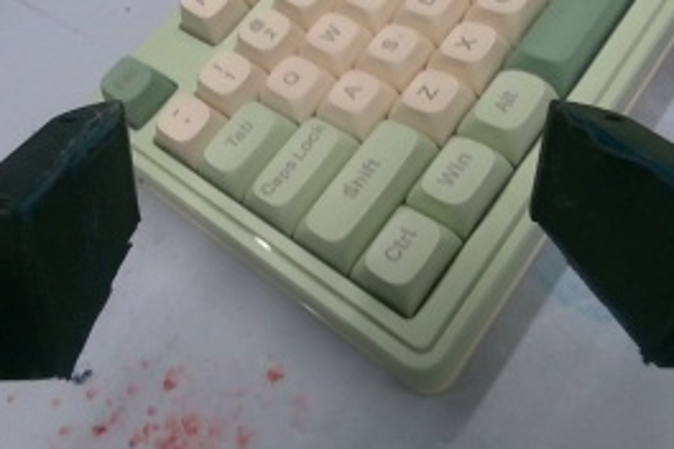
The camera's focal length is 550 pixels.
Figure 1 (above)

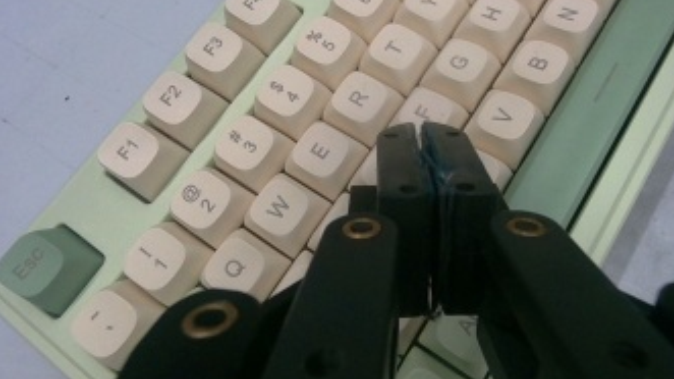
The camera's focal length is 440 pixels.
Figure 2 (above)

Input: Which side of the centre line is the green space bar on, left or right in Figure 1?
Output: right
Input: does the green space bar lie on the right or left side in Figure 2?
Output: right
